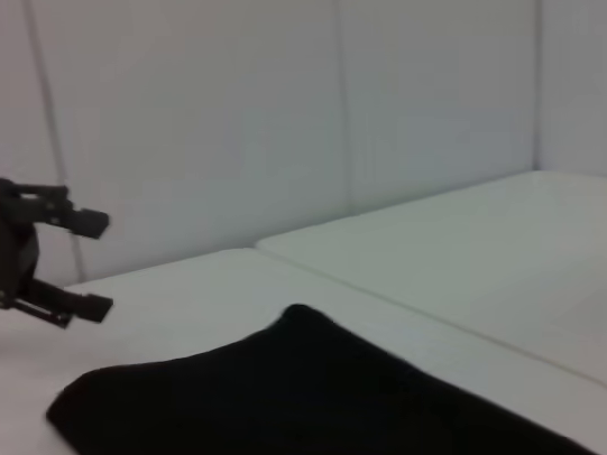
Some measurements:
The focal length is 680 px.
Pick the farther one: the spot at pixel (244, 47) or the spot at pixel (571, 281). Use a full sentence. Between the spot at pixel (244, 47) and the spot at pixel (571, 281), the object deeper in the scene is the spot at pixel (244, 47).
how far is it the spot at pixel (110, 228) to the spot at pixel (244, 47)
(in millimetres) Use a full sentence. Going straight from the spot at pixel (110, 228) to the spot at pixel (244, 47) covers 273 mm.
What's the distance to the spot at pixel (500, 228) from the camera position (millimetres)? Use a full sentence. From where the picture was taken, the spot at pixel (500, 228) is about 867 mm away.
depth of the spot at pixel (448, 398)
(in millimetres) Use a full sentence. The photo places the spot at pixel (448, 398) at a depth of 457 mm.
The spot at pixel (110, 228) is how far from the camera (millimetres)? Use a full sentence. Along the camera's viewing axis, the spot at pixel (110, 228) is 800 mm out.
